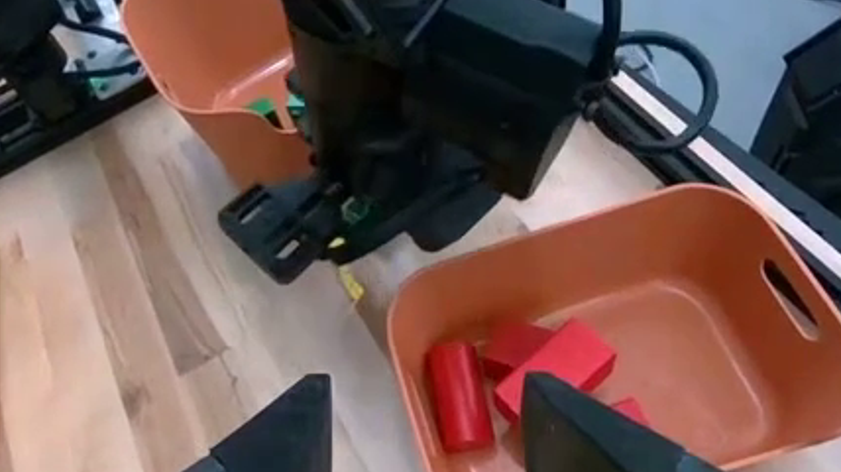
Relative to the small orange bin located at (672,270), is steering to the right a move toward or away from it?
Toward
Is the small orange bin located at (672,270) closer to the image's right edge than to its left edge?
Yes
